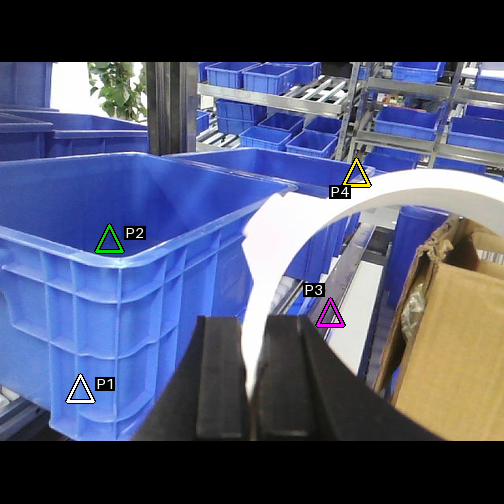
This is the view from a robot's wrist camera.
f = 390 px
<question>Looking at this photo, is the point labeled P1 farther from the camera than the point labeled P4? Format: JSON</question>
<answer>{"estimate": false}</answer>
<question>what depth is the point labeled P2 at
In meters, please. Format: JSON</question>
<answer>{"estimate_m": 0.683}</answer>
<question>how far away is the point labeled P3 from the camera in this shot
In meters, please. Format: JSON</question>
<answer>{"estimate_m": 0.532}</answer>
